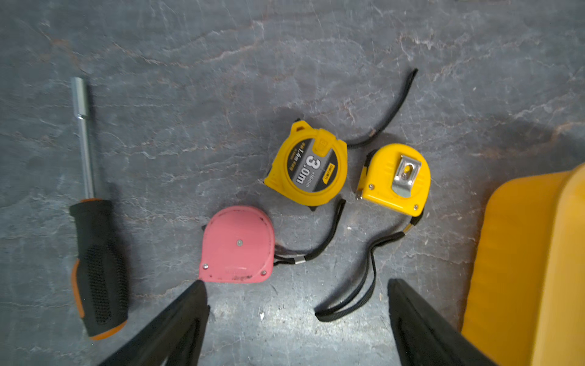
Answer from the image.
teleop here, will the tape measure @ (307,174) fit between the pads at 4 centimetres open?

no

